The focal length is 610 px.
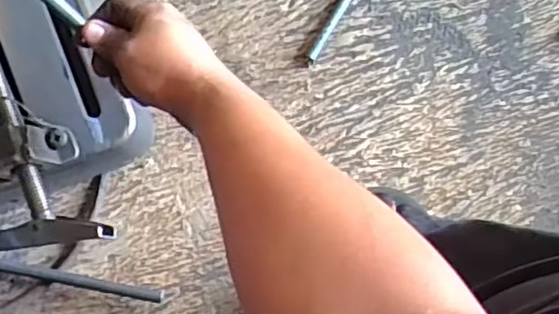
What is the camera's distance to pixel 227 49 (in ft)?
2.157

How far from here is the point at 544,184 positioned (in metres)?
0.650

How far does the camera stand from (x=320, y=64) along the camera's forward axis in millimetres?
658

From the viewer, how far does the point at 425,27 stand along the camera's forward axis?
0.667 meters

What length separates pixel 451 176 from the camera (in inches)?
25.62

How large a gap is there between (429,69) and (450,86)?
1.18 inches

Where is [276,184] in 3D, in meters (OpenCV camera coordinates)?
(0.000, 0.015, 0.333)

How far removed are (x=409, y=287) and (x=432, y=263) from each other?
2.1cm

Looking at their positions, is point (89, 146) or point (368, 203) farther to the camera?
point (89, 146)

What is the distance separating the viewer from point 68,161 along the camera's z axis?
57.1 cm

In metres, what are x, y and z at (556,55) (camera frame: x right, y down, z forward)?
(0.320, -0.118, 0.665)

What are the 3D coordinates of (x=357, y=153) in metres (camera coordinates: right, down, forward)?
(0.085, -0.004, 0.650)

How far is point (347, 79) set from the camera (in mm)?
658

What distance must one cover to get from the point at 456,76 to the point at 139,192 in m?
0.362

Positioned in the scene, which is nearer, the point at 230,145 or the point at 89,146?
the point at 230,145

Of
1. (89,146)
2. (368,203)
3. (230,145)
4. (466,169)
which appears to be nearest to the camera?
(368,203)

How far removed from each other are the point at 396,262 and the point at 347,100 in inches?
15.39

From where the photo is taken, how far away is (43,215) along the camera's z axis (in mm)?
534

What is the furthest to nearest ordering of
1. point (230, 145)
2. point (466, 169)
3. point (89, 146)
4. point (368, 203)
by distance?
point (466, 169), point (89, 146), point (230, 145), point (368, 203)

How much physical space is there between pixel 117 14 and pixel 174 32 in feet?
0.195

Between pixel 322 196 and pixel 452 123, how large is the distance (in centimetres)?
38.3

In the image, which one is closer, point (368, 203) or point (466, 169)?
point (368, 203)

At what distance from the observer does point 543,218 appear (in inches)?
25.33
